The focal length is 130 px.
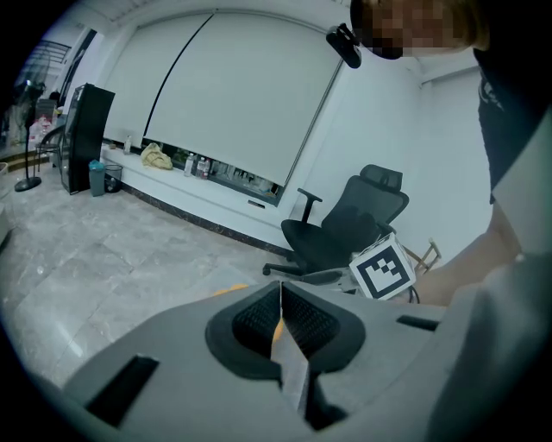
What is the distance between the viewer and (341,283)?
0.18 m

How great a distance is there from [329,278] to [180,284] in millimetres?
749

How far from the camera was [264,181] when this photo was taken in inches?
52.15

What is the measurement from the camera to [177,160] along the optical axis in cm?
118.5

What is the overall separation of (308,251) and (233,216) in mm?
719

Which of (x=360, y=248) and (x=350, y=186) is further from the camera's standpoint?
(x=350, y=186)

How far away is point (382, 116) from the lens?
80.8 centimetres

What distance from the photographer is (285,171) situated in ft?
3.76

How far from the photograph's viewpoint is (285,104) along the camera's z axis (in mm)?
927

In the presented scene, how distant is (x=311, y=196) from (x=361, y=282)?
81.3 cm

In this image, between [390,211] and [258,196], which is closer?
[390,211]

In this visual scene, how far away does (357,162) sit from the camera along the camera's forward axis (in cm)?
96.5

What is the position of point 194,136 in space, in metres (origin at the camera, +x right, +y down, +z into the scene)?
(-0.772, -0.767, 0.978)

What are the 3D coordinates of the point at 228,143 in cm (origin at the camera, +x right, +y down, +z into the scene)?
(-43.8, -67.1, 102.9)

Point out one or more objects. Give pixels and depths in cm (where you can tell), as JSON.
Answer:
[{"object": "white blind", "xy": [232, 94]}, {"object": "sill", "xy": [199, 186], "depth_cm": 101.7}, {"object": "black cabinet", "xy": [87, 139]}]

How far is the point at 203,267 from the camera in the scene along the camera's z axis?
29.49 inches

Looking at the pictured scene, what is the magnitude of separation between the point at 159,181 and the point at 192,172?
1.090 ft

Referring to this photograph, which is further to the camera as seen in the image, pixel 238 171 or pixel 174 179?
pixel 238 171
